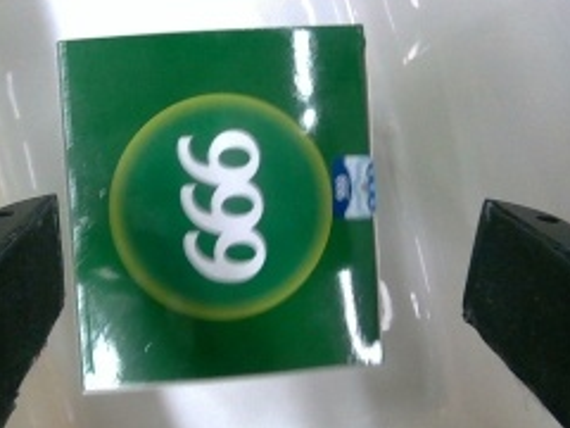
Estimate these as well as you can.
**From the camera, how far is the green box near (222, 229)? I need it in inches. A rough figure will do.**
Around 5 inches.

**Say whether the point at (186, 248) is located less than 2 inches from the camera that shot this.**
No.

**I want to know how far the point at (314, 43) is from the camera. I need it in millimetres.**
Around 128 millimetres.

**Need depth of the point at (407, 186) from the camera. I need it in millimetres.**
Around 220 millimetres.

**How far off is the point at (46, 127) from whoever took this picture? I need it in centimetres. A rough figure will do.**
Around 19 centimetres.

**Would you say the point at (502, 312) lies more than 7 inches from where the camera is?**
No.

